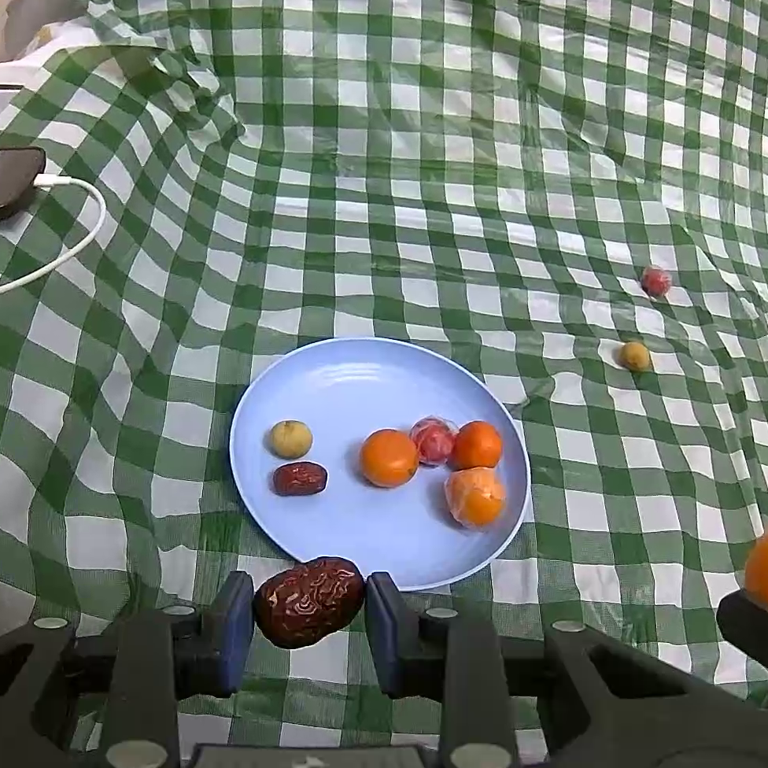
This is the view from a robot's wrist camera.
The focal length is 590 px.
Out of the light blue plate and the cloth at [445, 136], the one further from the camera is the cloth.
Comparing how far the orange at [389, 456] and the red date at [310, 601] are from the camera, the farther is the orange.
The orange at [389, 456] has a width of 4 cm.
